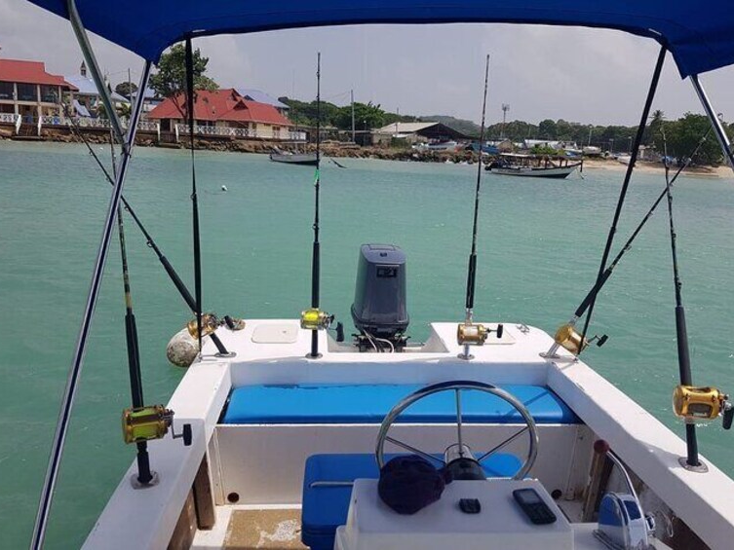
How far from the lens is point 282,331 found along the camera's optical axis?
342 cm

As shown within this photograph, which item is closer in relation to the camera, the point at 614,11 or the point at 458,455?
the point at 458,455

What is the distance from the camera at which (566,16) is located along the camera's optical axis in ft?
7.27

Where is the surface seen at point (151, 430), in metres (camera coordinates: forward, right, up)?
(1.85, -0.67, -0.49)

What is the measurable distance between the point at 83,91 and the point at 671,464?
49382 millimetres

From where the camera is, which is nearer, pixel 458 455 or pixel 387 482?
pixel 387 482

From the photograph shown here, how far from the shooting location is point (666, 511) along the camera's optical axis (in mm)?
2204

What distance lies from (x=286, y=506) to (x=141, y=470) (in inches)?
36.6

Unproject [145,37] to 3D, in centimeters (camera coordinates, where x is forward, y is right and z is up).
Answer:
(215, -80, 86)

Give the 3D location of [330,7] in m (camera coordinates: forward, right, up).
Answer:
(2.11, -0.13, 0.95)

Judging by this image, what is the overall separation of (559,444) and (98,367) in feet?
17.0

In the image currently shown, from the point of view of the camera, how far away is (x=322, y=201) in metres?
23.3

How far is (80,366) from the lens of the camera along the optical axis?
1.61 metres

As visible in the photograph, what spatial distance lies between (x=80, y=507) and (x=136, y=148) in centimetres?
5296

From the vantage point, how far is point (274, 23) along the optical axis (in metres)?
2.25

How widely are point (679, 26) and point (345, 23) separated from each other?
4.10 ft

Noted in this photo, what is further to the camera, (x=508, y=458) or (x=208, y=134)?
(x=208, y=134)

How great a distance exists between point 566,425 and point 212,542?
165 cm

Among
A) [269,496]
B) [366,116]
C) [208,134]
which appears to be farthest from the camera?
[366,116]

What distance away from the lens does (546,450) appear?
2.78m

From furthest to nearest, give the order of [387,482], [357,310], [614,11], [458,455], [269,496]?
[357,310] → [269,496] → [614,11] → [458,455] → [387,482]

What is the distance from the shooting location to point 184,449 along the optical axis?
2.20 m

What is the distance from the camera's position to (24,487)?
4291mm
